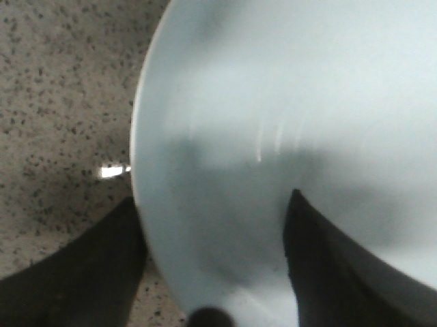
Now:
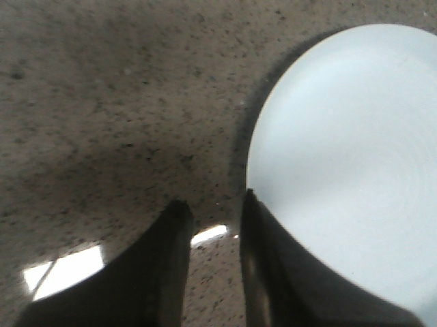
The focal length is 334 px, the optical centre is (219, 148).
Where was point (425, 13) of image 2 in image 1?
out of view
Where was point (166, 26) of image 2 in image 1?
out of view
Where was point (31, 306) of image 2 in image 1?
on the gripper
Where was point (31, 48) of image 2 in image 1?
out of view
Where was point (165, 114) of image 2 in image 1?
out of view
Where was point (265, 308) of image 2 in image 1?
on the gripper
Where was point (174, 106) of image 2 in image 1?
out of view
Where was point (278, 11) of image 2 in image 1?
out of view
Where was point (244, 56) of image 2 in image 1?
out of view
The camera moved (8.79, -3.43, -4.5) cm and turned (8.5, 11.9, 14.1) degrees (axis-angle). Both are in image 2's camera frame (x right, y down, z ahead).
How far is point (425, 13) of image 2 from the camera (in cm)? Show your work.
Match in image 1: out of view, so can't triangulate
Depth by eye ≈ 21.9 cm
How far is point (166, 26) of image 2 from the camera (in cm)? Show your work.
Match in image 1: out of view, so can't triangulate
Depth by eye ≈ 18.4 cm
